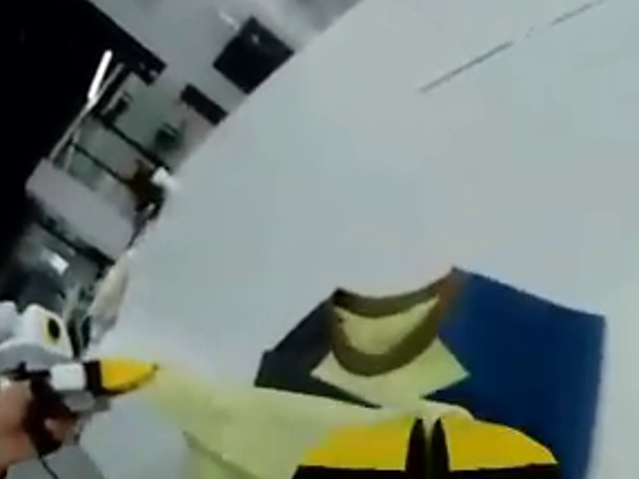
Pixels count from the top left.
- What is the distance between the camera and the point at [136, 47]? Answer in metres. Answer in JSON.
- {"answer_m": 3.394}
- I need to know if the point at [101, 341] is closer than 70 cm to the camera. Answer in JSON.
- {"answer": false}
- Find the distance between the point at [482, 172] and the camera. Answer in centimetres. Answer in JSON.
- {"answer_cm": 35.6}
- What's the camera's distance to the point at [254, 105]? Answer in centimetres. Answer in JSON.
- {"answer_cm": 132.5}
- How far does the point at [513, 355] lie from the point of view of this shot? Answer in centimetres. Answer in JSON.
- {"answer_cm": 23.7}
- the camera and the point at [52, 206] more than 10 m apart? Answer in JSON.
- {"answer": false}
